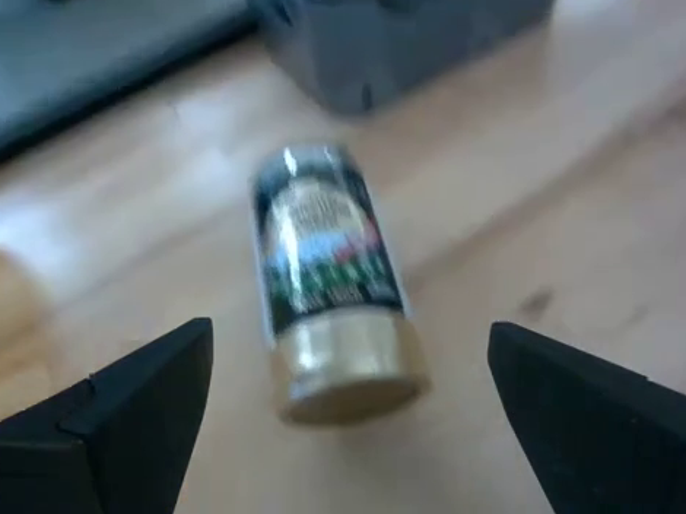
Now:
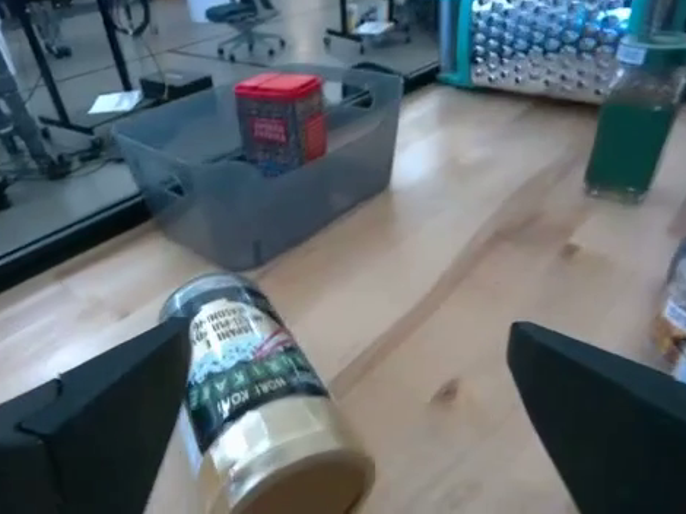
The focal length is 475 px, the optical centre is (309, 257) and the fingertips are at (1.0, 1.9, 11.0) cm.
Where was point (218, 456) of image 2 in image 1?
[287, 350]
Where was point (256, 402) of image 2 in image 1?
[329, 305]
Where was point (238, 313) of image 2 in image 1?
[327, 201]
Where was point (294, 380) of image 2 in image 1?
[368, 288]
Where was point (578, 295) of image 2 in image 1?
out of view
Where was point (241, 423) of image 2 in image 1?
[311, 326]
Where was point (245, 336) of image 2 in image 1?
[330, 232]
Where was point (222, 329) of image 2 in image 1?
[308, 221]
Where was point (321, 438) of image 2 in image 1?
[382, 361]
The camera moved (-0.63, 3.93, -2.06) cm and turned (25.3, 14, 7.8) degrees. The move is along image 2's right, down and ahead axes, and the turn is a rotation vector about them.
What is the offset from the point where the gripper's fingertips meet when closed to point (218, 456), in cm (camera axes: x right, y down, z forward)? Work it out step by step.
Same point in image 1: (287, 350)
Lens distortion: small
With the camera's turn undone = (287, 350) rotated by (-25.3, -14, -7.8) degrees = (180, 631)
Parallax in y = 631 - 456 = 175 px
Pixels from centre = 631 - 257 = 374 px
Depth = (focal length · move down - pixels from centre · move ahead) / parallax = (475 · 3.93 - 374 · (-2.06)) / 175 = (1866.75 - (-770.44)) / 175 = 2637.19 / 175 = 15.1 cm
Right of the camera = (x - centre x) · depth / focal length = (218 - 309) · 15.1 / 475 = -2.9 cm
Down from the camera = (y - centre y) · depth / focal length = (456 - 257) · 15.1 / 475 = 6.3 cm
From the fingertips = (right, down, depth) - fingertips = (-2.9, 6.3, 15.1) - (1.0, 1.9, 11.0) = (-3.9, 4.4, 4.1) cm
Would closing now pinch that exact spot? no
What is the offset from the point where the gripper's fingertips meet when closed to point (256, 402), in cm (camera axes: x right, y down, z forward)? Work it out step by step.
Same point in image 1: (329, 305)
Lens distortion: small
With the camera's turn undone = (329, 305) rotated by (-25.3, -14, -7.8) degrees = (228, 552)
Parallax in y = 552 - 402 = 150 px
Pixels from centre = 552 - 257 = 295 px
Depth = (focal length · move down - pixels from centre · move ahead) / parallax = (475 · 3.93 - 295 · (-2.06)) / 150 = (1866.75 - (-607.7)) / 150 = 2474.45 / 150 = 16.5 cm
Right of the camera = (x - centre x) · depth / focal length = (256 - 309) · 16.5 / 475 = -1.8 cm
Down from the camera = (y - centre y) · depth / focal length = (402 - 257) · 16.5 / 475 = 5.0 cm
From the fingertips = (right, down, depth) - fingertips = (-1.8, 5.0, 16.5) - (1.0, 1.9, 11.0) = (-2.8, 3.1, 5.5) cm
Would closing now pinch that exact spot? no
